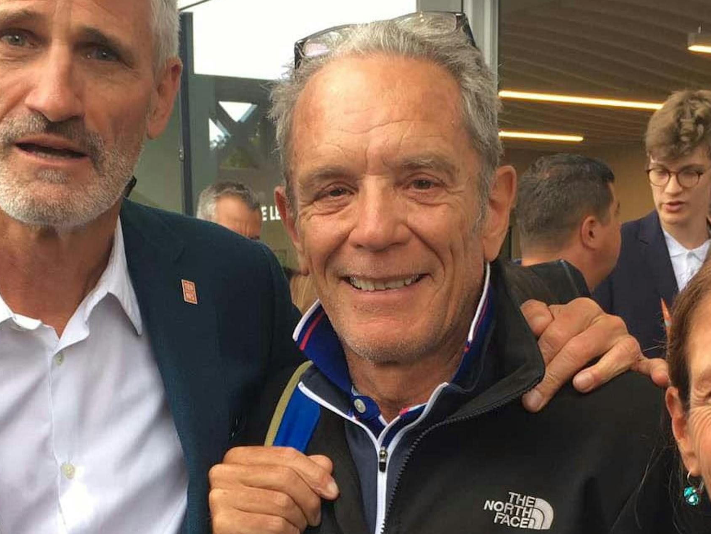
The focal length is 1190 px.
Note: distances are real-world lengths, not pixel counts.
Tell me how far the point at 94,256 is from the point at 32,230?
5.2 inches

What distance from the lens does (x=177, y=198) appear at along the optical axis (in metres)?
7.60

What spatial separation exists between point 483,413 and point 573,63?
11.9 meters

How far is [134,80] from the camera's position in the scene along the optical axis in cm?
208

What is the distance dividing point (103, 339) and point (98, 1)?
23.2 inches

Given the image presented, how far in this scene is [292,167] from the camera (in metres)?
2.16

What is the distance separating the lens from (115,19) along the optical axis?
2027mm

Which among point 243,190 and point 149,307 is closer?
point 149,307

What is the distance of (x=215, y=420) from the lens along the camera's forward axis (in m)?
2.15

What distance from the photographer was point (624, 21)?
431 inches

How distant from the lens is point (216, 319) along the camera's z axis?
7.55 ft

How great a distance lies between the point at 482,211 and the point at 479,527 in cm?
57

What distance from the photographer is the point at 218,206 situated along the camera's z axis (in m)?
6.66

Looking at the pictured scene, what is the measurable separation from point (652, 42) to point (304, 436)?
10761 mm

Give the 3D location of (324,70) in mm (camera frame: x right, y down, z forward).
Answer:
(-56, -351, 2129)

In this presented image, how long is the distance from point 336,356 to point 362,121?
43cm

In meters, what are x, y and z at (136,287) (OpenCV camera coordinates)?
(-0.41, 0.04, 2.21)

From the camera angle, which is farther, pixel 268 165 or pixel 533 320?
pixel 268 165

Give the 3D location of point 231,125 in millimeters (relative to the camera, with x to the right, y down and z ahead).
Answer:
(-737, -841, 7062)

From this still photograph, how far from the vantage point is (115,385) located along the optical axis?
6.91 feet

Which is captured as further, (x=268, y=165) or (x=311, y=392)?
(x=268, y=165)
